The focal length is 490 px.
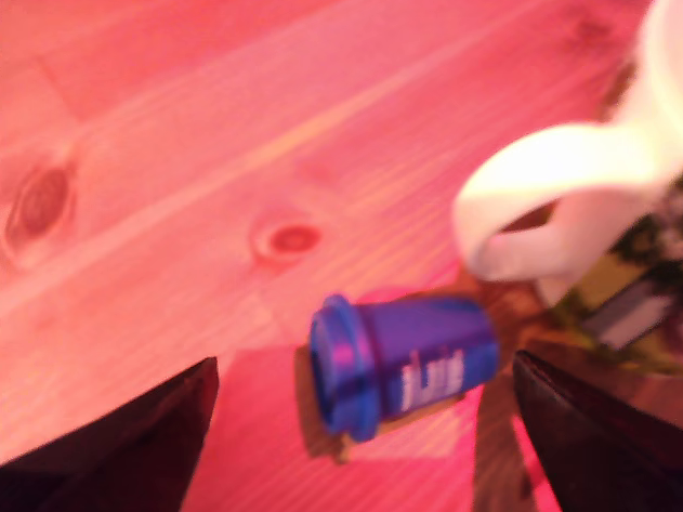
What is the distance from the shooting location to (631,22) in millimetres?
209

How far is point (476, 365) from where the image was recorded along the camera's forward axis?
119 mm

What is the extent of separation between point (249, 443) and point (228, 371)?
2.1 cm

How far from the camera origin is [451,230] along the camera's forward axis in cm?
16.2

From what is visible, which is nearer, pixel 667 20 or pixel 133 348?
pixel 667 20

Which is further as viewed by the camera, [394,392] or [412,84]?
[412,84]

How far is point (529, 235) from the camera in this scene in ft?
0.43

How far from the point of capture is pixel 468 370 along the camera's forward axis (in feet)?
0.39

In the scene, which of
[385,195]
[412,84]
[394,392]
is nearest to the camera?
[394,392]

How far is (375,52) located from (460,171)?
64mm

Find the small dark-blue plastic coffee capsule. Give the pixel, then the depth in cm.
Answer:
(399,358), 11.2 cm

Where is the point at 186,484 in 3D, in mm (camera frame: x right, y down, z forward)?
(-35, 51, 109)

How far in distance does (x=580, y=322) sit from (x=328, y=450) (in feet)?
0.25

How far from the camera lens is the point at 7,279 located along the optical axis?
0.497 feet

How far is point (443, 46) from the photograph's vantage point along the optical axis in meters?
0.20

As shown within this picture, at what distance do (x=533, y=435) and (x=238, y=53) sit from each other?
0.559ft

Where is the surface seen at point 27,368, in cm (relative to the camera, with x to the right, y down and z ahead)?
(-8.9, 3.2, 14.0)

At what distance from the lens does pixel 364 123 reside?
182 mm

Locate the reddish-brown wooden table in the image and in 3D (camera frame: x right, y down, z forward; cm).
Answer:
[155, 138], at (-6.7, -4.2, 17.7)
